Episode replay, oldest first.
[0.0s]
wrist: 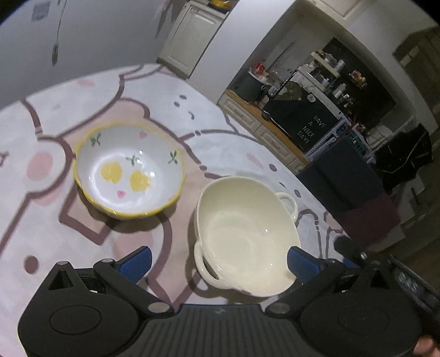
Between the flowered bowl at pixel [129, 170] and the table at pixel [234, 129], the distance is 30.7 cm.
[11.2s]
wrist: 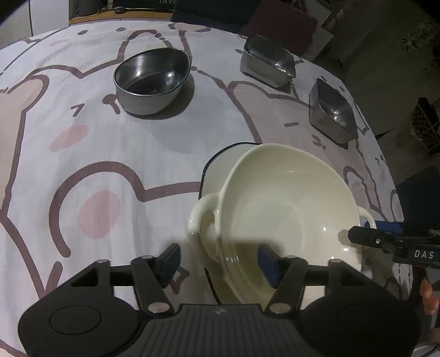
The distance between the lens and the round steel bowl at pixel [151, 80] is 23.7 cm.
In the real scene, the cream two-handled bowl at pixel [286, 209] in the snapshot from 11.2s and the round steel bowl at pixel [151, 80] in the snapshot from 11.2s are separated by 24.5 cm, point to point.
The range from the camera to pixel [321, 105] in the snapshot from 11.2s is 38.4 cm.
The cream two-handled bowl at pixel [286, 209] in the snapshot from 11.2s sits 22.8 cm from the camera.
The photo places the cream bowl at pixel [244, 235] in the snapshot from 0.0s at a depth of 33.1 cm.
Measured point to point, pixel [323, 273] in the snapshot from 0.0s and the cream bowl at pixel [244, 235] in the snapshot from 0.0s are 25.2 cm apart.
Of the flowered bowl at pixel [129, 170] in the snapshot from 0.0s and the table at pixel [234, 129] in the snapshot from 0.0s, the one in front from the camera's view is the flowered bowl.
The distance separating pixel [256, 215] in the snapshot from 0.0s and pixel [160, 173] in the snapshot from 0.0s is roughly 17.3 cm.
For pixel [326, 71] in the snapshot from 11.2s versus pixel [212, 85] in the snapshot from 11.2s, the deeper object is pixel [326, 71] in the snapshot from 11.2s.
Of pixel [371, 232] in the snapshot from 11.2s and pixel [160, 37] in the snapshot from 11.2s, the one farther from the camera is pixel [160, 37] in the snapshot from 11.2s.
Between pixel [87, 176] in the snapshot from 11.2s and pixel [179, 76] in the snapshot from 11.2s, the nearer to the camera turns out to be pixel [87, 176] in the snapshot from 11.2s.
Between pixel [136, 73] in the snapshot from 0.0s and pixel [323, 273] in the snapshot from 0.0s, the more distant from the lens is pixel [136, 73] in the snapshot from 0.0s.
